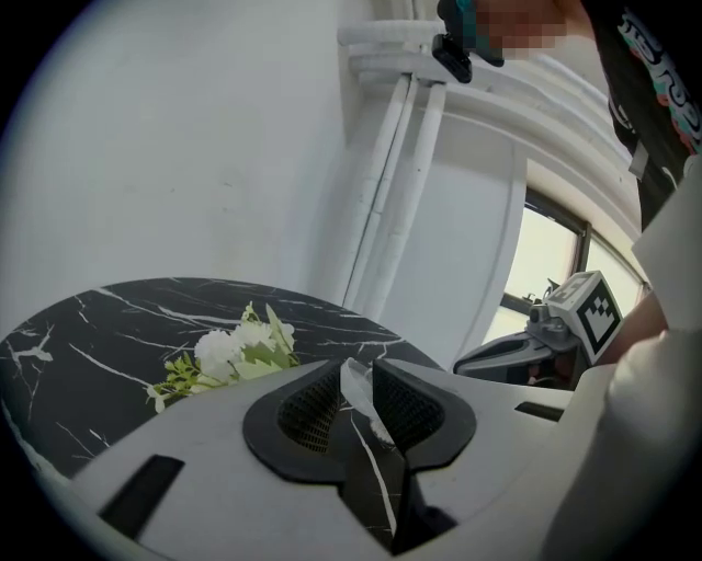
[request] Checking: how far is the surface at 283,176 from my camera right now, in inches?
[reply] Approx. 22.2in
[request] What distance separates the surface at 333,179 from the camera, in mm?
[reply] Approx. 882mm
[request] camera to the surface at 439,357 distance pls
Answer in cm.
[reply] Approx. 86.9cm
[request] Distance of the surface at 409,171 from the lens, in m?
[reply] Approx. 0.621m
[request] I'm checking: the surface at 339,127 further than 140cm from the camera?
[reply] Nope
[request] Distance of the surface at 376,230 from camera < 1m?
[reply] Yep
